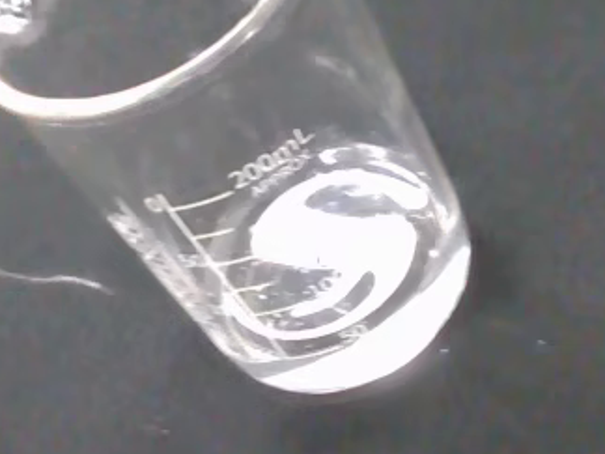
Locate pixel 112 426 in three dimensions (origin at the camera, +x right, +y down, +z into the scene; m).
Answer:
(-0.044, 0.047, 0.265)

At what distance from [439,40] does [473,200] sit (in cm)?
5.8

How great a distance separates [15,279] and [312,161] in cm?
13.0

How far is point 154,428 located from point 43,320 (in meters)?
0.05

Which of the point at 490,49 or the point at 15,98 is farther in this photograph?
the point at 490,49

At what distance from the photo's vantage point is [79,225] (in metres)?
0.31

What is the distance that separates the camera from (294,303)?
8.99 inches

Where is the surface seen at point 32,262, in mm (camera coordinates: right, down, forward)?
(-73, 10, 312)

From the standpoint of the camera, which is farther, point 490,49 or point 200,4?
point 490,49

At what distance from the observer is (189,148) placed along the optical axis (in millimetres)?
195

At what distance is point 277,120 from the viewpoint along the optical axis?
0.20 metres

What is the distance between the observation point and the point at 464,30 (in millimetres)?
302

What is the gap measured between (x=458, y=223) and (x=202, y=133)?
7.7cm

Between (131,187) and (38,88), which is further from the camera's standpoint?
(38,88)

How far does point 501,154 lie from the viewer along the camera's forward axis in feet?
0.89

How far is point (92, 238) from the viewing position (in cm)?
30.8

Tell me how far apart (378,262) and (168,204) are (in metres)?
0.05

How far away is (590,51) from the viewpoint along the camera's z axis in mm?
281

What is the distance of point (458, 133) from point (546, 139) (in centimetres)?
2.2

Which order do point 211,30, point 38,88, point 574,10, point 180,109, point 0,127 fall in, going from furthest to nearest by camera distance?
1. point 0,127
2. point 574,10
3. point 211,30
4. point 38,88
5. point 180,109

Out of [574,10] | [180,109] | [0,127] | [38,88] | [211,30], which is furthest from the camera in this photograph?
[0,127]

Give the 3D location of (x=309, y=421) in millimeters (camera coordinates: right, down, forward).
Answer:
(1, 42, 245)

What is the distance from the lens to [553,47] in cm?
28.6
